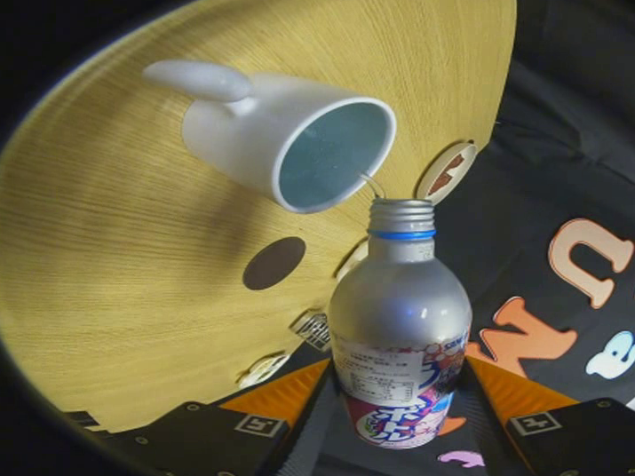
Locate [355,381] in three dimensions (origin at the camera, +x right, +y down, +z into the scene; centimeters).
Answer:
(1.4, 7.5, 11.5)

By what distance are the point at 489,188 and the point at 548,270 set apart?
300 millimetres

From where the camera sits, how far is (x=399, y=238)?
10.8cm

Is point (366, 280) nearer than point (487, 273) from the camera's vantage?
Yes

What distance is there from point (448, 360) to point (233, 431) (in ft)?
0.30

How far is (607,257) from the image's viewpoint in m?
0.47

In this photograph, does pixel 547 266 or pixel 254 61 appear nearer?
pixel 254 61

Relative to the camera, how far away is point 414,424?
0.11 meters

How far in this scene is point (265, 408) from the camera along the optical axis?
0.09 m

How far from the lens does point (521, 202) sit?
0.61 m

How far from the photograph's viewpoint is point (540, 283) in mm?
558

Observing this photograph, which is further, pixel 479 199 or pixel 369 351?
pixel 479 199

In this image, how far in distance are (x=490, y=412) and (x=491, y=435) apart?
12 mm

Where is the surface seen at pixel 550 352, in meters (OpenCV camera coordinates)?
(0.590, 0.350, 0.505)

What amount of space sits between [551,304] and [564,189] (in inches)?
14.64

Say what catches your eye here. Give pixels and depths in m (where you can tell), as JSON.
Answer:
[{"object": "silver bottle", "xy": [399, 319], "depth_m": 0.099}, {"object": "dark round coaster", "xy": [273, 263]}, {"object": "white cup", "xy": [285, 141]}, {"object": "black cloth wall", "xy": [614, 150]}, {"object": "wooden table", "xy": [107, 283]}, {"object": "small oval tag", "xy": [447, 171]}]

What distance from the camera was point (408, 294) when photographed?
3.99 inches

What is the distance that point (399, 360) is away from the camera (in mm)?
100
